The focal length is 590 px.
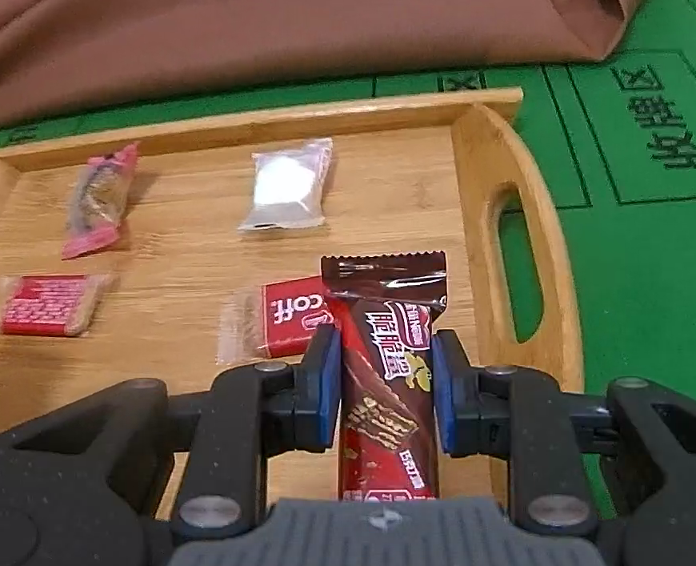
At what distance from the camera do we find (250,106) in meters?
0.391

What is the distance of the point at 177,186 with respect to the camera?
0.330 m

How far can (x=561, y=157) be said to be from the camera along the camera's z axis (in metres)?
0.314

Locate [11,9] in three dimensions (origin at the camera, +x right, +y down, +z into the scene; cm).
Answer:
(-28.9, -21.7, 40.6)

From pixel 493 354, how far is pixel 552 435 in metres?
0.154

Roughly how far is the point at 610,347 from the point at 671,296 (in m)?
0.042

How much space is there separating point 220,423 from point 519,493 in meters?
0.041

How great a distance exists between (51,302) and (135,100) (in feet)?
0.646

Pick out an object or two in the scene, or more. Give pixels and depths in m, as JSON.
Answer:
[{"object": "pink snack pack", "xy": [99, 199], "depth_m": 0.302}, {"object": "wooden tray", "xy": [475, 143], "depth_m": 0.298}, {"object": "white candy pack", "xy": [287, 187], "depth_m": 0.291}, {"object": "brown chocolate wafer bar", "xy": [387, 367], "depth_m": 0.142}]

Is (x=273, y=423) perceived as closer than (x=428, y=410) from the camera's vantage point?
Yes

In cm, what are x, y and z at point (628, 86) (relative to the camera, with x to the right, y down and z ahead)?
(18.4, -12.5, 34.5)

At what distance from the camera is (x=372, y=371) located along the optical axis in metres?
0.141

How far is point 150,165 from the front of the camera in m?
0.348

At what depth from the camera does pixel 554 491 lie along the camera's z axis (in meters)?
0.064

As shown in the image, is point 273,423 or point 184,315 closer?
point 273,423

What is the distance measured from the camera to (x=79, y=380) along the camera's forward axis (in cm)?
25.7

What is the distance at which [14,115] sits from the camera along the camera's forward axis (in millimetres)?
426
